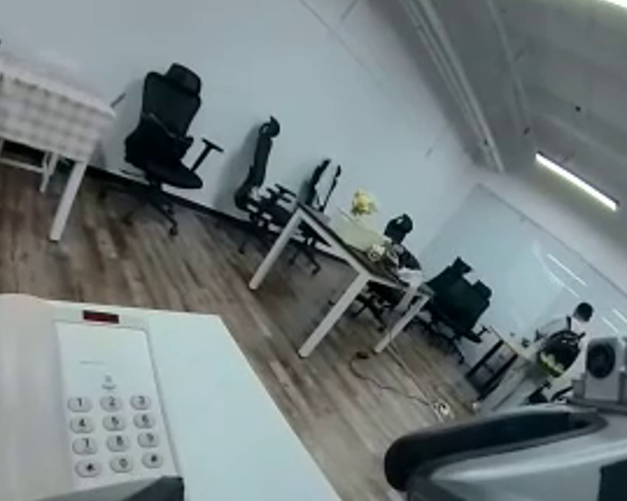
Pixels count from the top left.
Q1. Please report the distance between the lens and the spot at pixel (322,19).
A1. around 3.05 m

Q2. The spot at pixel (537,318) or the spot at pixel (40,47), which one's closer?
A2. the spot at pixel (40,47)

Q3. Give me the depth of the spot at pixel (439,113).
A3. around 4.71 m

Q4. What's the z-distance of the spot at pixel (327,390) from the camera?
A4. around 2.03 m

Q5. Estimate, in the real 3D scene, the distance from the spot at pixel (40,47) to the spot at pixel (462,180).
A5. around 6.04 m

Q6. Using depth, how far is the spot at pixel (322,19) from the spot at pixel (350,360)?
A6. around 3.01 m

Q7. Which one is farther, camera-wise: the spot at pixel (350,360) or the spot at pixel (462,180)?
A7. the spot at pixel (462,180)

